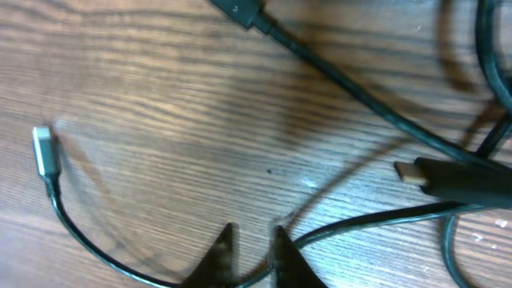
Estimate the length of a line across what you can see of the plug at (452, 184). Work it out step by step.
Real size: about 1.2 cm
Edge pixels: (450, 199), (456, 163)
Apparent size = sqrt((456 - 450)^2 + (199 - 163)^2) = 36 px
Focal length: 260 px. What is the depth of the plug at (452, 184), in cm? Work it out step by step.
Depth = focal length * real size / apparent size = 260 * 1.2 / 36 = 8.7 cm
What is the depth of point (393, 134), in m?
0.104
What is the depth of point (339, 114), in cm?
10.6
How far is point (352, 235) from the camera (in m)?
0.129
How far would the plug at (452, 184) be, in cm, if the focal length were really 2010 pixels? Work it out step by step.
Depth = focal length * real size / apparent size = 2010 * 1.2 / 36 = 67.0 cm
